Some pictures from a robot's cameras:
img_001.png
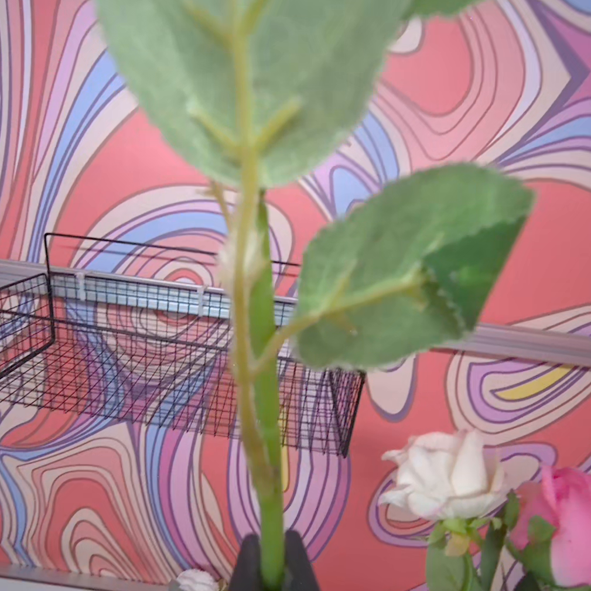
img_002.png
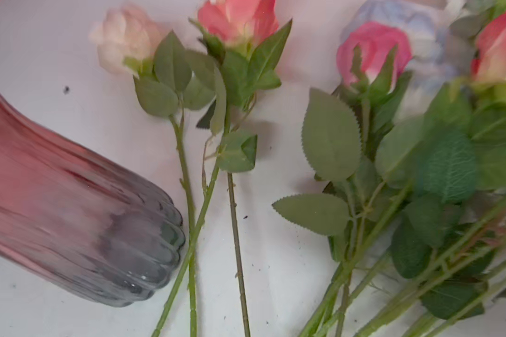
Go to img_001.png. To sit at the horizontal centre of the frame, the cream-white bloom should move left.
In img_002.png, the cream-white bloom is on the left.
